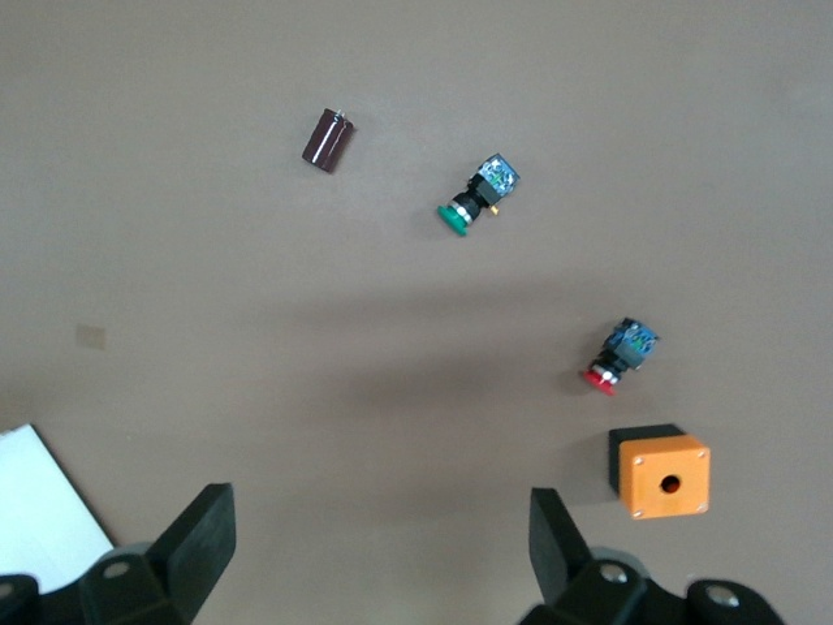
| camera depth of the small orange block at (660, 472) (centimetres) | 49.8 |
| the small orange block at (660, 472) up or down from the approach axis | down |
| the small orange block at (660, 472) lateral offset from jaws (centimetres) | right: 25.3 |
